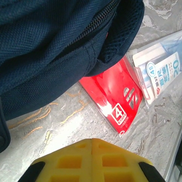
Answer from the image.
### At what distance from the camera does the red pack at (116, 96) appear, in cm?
Roughly 17.8 centimeters.

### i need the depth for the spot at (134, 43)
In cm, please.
Approximately 22.0 centimeters.

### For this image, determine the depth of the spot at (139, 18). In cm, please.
10.6 centimeters, roughly.

